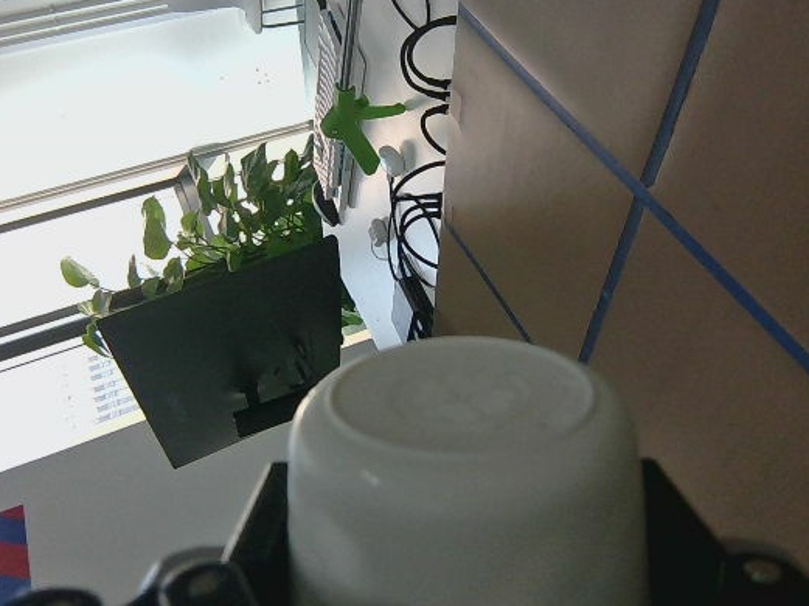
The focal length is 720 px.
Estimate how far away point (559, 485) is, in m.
0.102
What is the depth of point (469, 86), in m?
0.610
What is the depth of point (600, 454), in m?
0.108
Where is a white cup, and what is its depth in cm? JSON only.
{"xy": [468, 470], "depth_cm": 10.2}
